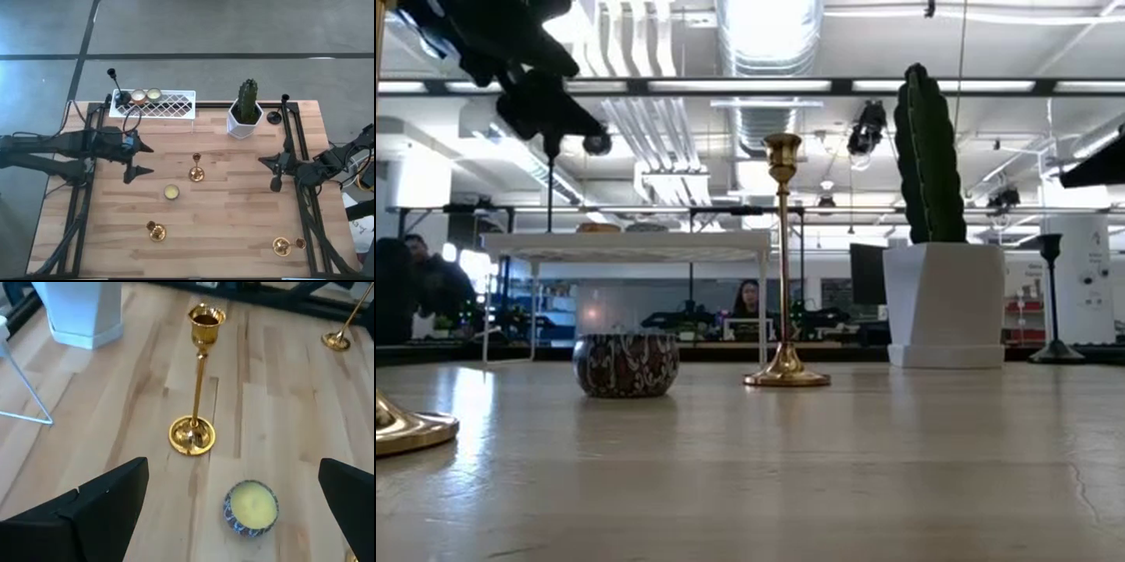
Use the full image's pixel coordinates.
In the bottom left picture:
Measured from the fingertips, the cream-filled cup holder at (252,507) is 7.8 inches away.
